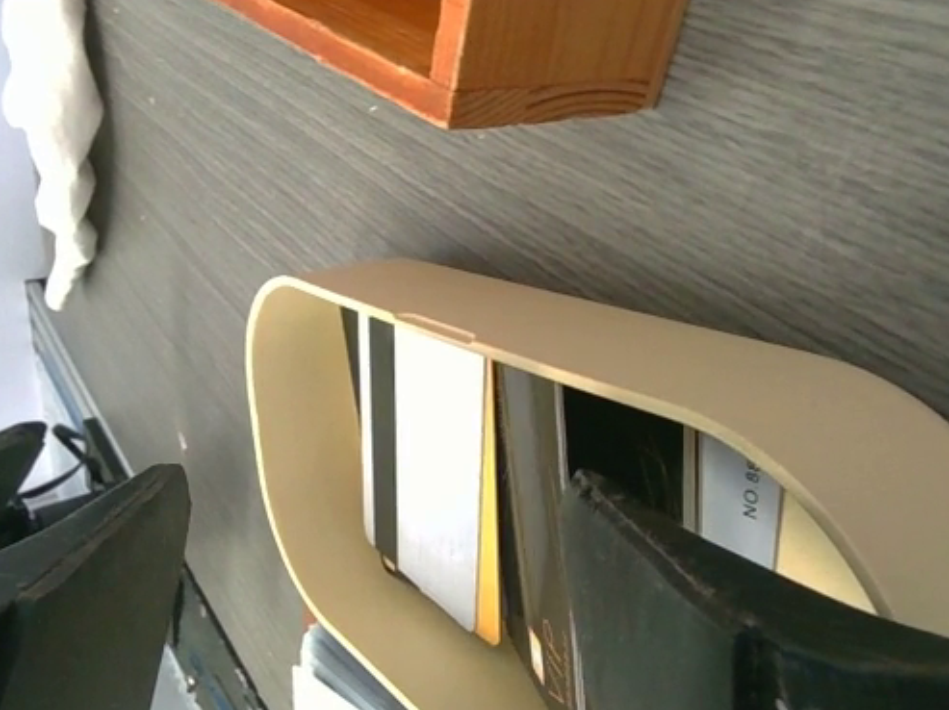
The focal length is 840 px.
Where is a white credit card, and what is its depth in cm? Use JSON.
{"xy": [743, 495], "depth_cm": 13.7}
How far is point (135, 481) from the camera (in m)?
0.134
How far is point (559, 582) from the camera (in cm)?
18.0
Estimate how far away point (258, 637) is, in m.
0.440
